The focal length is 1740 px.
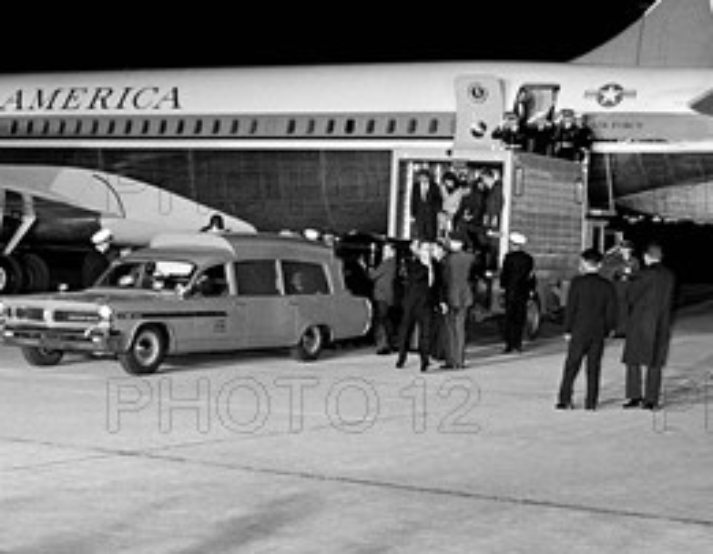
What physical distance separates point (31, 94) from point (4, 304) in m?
13.7

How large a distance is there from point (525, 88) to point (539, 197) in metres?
2.27

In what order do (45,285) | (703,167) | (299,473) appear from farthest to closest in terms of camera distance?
(45,285) → (703,167) → (299,473)

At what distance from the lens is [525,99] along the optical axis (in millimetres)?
25520

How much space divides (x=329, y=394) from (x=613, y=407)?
9.13 ft

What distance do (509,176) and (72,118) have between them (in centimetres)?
973

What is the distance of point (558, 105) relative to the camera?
25.5 m

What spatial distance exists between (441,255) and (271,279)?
1.94 meters

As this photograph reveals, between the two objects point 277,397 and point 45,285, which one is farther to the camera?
point 45,285

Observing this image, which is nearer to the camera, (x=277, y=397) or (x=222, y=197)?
(x=277, y=397)

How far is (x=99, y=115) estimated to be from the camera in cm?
3018

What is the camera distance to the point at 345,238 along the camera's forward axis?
26.1 m

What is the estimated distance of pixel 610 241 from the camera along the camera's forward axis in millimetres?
26914

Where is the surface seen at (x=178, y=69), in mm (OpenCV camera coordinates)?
(-3118, -3638, 30415)

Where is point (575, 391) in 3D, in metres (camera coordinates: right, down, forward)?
(2.26, 1.18, 18.12)

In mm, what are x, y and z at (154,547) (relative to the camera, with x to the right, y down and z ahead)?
(-1112, 1482, 9753)

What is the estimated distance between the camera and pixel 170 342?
1845 centimetres

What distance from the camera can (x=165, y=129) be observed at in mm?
29273

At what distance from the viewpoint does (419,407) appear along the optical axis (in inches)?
651

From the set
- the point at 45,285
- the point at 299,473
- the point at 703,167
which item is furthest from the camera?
the point at 45,285

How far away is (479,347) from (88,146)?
393 inches

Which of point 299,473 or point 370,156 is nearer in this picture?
point 299,473

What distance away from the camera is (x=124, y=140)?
29701 millimetres
